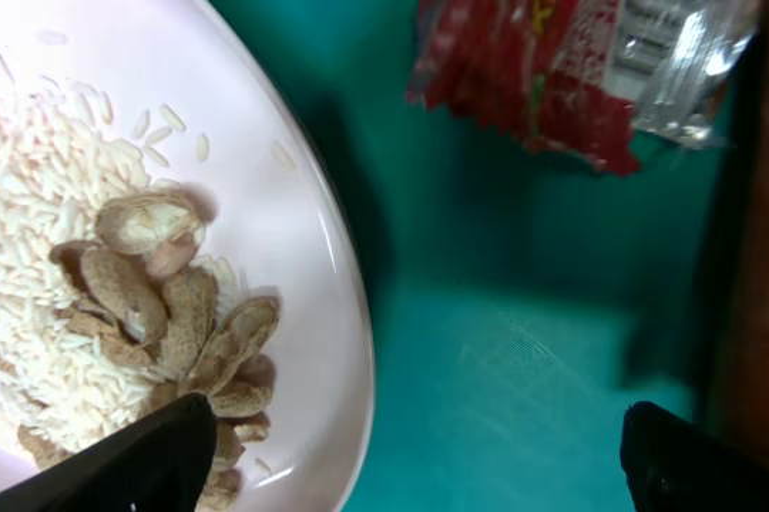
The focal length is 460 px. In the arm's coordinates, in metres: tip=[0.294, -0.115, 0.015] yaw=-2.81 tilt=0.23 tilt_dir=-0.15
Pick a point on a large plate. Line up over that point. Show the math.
Large plate: at (154, 50)
Spot straight below the gripper: (432, 369)
Offset right in the picture ≈ -0.058 m
Offset up in the picture ≈ 0.072 m
Picture right, in the arm's axes = (cos(yaw), sin(yaw)) = (cos(-2.81), sin(-2.81)) = (-0.946, -0.326)
Picture up, in the arm's axes = (-sin(yaw), cos(yaw)) = (0.326, -0.946)
Move = offset right × picture right + offset up × picture up = -0.058 × (-0.946, -0.326) + 0.072 × (0.326, -0.946) = (0.078, -0.049) m
Target = tip + move = (0.294, -0.115) + (0.078, -0.049) = (0.372, -0.164) m
Distance to move = √(0.078² + (-0.049)²) = 0.092 m
Lined up before moving (within 0.02 m)? 0.092 ≥ 0.02, so no
